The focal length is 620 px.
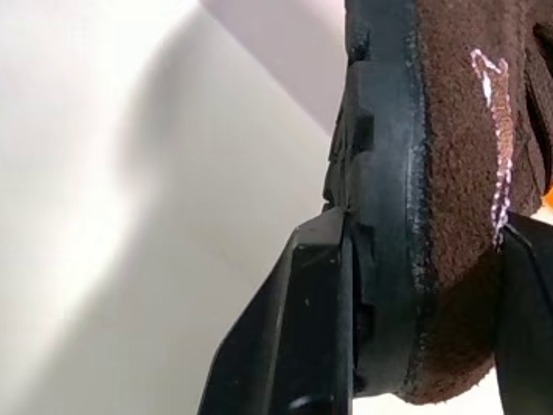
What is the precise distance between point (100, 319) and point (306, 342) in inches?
2.89

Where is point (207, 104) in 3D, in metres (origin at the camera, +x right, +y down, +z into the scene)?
(-0.019, -0.029, 0.178)

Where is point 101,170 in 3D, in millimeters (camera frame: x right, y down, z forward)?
(-38, -8, 142)

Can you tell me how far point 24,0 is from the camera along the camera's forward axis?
142 mm

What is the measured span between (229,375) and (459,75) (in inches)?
1.97

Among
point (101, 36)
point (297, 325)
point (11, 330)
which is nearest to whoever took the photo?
point (297, 325)

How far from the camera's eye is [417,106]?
80 millimetres

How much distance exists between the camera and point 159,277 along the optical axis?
14.3 centimetres

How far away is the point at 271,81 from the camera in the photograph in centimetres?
21.1

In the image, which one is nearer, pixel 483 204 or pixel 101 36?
pixel 483 204

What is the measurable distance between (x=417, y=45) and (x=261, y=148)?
11.0 centimetres

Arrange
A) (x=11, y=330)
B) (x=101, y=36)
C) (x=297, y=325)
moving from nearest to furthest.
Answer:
(x=297, y=325), (x=11, y=330), (x=101, y=36)

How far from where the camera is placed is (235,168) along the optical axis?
17.8cm

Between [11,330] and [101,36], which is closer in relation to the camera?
[11,330]

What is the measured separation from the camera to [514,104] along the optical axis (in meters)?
0.084

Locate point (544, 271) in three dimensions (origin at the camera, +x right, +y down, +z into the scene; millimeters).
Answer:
(33, 8, 71)

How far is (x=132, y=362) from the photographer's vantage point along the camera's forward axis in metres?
0.130

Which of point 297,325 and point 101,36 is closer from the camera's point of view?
point 297,325

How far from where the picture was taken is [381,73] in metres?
0.083

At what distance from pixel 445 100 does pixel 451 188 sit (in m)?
0.013

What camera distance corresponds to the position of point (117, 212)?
0.462 feet
